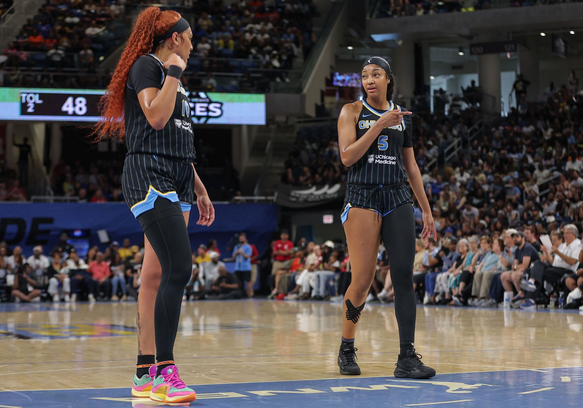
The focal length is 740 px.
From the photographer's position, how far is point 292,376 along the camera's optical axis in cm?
438

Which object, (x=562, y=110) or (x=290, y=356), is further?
(x=562, y=110)

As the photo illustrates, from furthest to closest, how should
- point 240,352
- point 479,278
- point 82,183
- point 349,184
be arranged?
point 82,183 → point 479,278 → point 240,352 → point 349,184

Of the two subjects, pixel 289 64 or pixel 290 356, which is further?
pixel 289 64

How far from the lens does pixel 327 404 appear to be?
3.38 metres

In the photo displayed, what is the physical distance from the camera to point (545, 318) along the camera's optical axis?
29.9 feet

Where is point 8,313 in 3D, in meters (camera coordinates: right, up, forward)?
(-4.46, -1.73, 11.64)

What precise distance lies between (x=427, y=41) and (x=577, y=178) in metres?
11.5

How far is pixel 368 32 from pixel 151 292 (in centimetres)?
1954

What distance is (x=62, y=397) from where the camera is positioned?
142 inches

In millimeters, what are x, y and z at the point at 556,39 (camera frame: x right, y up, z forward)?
(7635, 4724, 21250)

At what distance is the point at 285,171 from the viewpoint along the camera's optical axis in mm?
21156

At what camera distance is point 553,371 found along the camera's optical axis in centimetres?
445

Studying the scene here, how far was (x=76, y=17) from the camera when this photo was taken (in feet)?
69.9

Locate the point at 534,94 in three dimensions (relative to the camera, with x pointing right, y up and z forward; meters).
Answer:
(8.34, 3.75, 25.36)

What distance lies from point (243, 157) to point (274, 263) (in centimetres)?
685

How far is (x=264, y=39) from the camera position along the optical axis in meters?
22.0

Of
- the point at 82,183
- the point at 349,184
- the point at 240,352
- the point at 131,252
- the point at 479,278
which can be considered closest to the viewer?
the point at 349,184

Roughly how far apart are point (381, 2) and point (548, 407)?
66.3 ft

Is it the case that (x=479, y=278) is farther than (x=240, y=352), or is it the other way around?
(x=479, y=278)

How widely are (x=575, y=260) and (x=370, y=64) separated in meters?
7.42

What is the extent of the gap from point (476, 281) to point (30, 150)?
15.2 m

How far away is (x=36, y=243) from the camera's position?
1816cm
